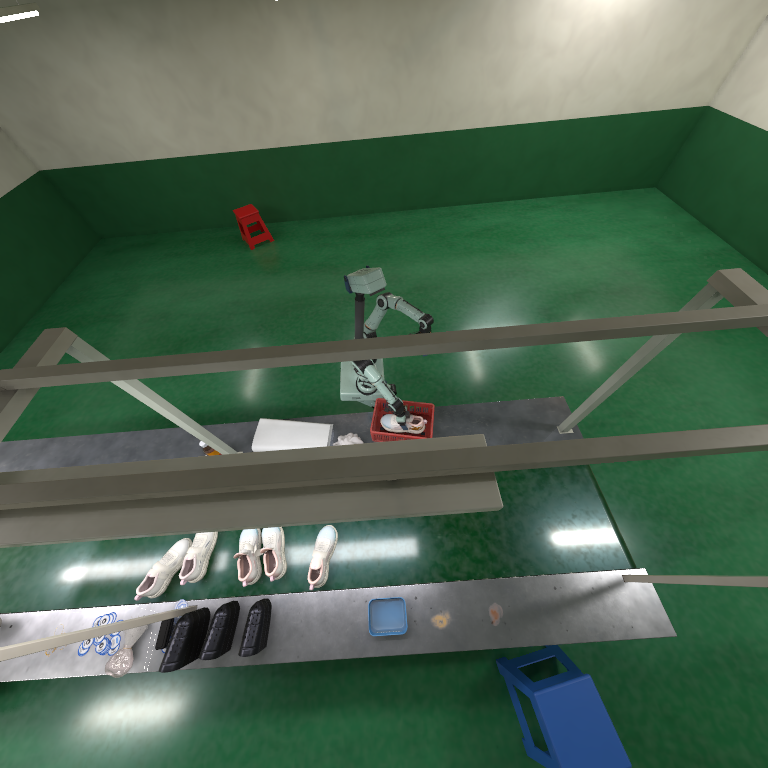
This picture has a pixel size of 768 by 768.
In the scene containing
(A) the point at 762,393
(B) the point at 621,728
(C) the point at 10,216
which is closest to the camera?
(B) the point at 621,728

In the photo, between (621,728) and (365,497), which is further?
(621,728)

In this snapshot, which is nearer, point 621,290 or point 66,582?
point 66,582

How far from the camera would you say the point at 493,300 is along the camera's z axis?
351.4 cm

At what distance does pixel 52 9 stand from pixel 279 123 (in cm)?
225.6

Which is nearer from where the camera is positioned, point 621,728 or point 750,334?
point 621,728

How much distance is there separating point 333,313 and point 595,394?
2.865 m

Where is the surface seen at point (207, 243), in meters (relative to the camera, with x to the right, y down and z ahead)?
(-2.850, -2.268, 4.634)

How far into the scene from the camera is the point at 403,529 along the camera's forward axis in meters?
1.523

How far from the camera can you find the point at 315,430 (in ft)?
5.847

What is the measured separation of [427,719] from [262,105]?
6.124 metres

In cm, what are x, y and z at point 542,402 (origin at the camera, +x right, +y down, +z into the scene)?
(103.2, 12.0, 186.9)

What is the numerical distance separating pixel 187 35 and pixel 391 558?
18.054 feet

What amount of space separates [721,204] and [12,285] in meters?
9.407

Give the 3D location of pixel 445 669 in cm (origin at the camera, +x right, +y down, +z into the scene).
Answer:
(37.6, 174.6, 175.5)

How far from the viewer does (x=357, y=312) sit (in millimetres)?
1520

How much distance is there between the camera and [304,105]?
12.131 ft

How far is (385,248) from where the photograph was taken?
13.978 ft

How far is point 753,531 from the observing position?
2051 mm

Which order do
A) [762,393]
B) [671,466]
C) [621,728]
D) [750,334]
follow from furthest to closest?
[750,334], [762,393], [671,466], [621,728]

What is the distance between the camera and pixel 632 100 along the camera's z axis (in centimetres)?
384.8

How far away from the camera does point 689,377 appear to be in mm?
2767

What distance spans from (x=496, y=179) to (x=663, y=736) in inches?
234.16
